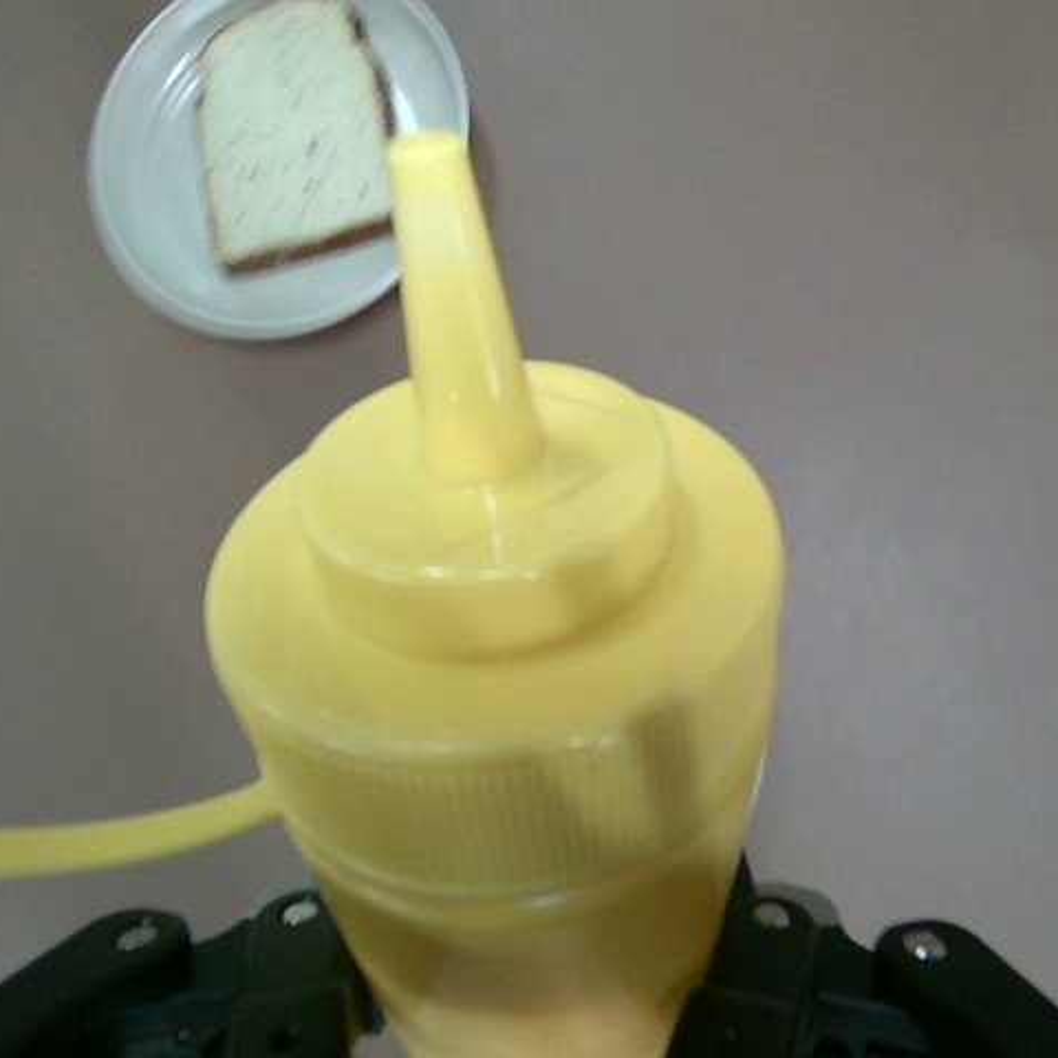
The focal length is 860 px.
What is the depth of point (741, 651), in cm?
7.3
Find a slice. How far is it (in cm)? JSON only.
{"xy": [294, 104], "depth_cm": 43.4}
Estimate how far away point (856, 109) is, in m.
0.42
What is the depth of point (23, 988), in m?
0.10
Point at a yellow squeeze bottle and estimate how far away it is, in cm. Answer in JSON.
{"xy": [494, 607], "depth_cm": 6.7}
